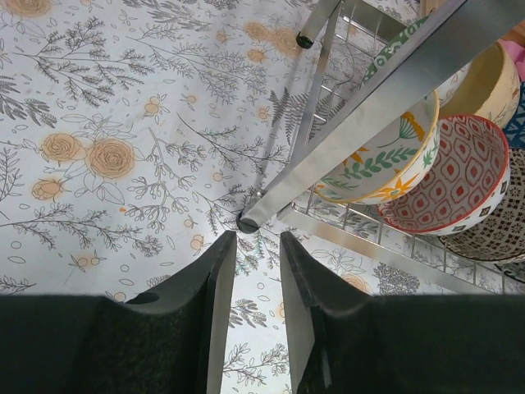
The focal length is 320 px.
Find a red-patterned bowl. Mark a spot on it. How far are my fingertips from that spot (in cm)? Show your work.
Where the fingertips would meet: at (255, 241), depth ≈ 14.9 cm
Red-patterned bowl: at (465, 184), depth ≈ 25.3 cm
Ahead = object depth - fingertip depth = 25.3 - 14.9 = 10.4 cm
Right of the fingertips ≈ 16.5 cm
Down from the fingertips ≈ -3.3 cm
Total distance = √(ahead² + right² + down²) = √(10.4² + 16.5² + (-3.3)²) = 19.8 cm
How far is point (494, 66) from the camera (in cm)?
29.0
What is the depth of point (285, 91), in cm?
37.4
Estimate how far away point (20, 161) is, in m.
0.255
